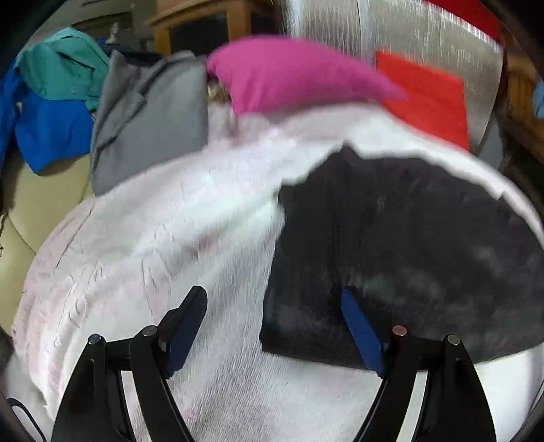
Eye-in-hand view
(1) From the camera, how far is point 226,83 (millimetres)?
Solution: Around 316 millimetres.
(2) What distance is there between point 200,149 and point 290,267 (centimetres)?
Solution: Around 33 centimetres.
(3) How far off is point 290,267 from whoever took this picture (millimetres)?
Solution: Around 135 millimetres.
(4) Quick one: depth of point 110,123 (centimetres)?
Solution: Around 27 centimetres.
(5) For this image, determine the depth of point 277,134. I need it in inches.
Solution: Around 15 inches.
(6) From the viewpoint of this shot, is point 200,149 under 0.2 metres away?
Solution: No.
